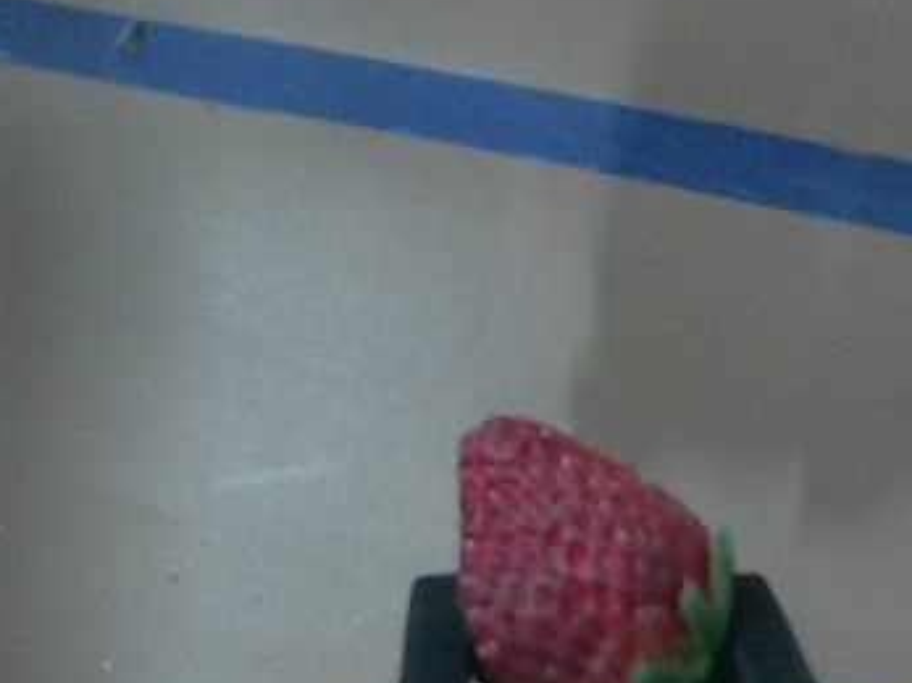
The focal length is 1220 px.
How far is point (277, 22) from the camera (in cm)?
16.9
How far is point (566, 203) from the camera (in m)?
0.169
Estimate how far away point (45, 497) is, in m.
0.194
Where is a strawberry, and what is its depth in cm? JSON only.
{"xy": [595, 589], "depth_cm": 12.8}
